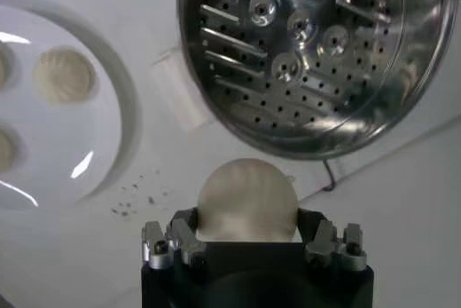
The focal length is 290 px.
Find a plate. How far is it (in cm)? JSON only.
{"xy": [66, 137], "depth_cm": 48.3}
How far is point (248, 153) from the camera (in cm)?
54.7
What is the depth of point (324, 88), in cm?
38.2
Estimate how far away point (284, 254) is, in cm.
15.2
